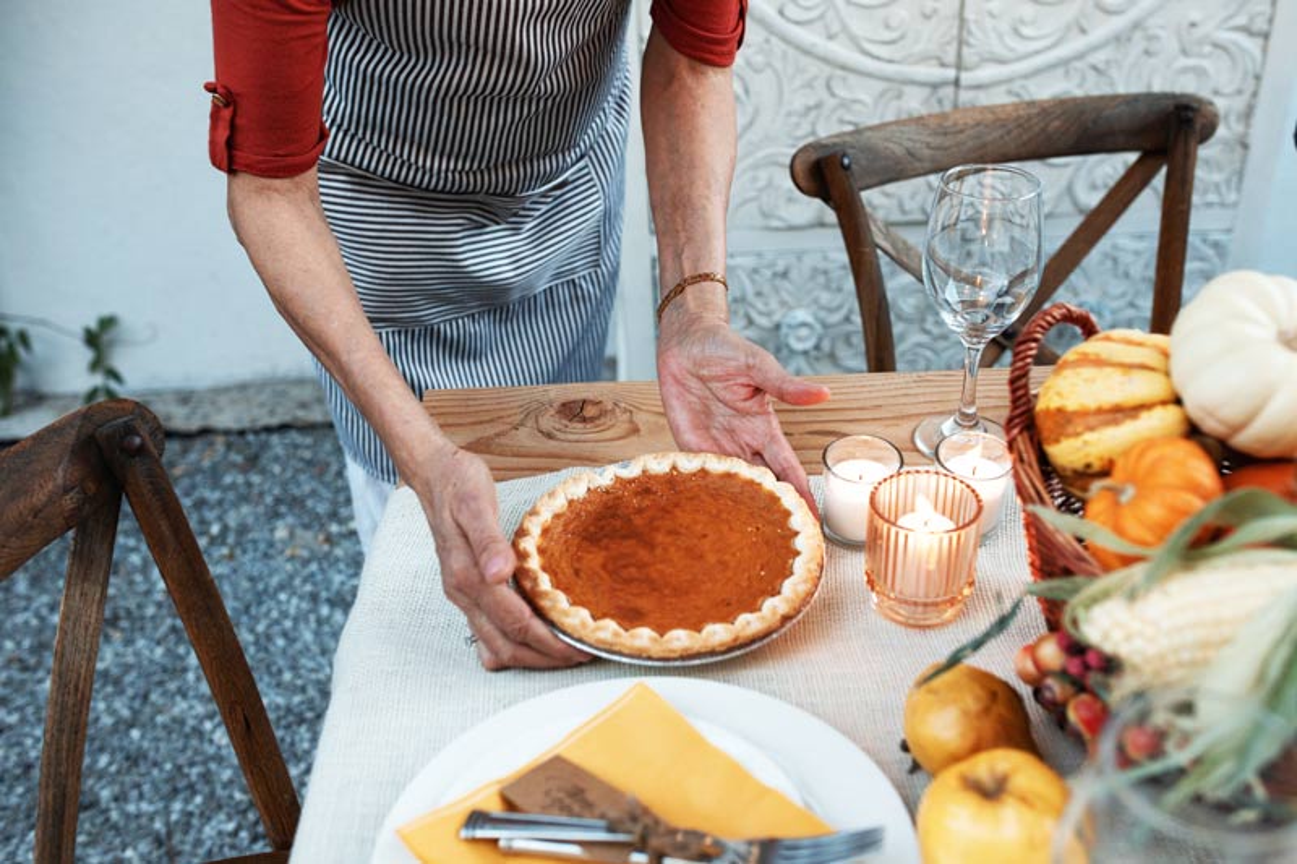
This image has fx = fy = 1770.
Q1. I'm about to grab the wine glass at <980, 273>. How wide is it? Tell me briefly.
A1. About 0.3 ft.

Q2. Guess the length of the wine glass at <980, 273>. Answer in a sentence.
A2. It's 0.8 ft long.

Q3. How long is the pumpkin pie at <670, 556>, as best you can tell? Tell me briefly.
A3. Maybe 0.7 ft.

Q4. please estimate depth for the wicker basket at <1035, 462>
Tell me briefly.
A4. Close to 3.6 ft.

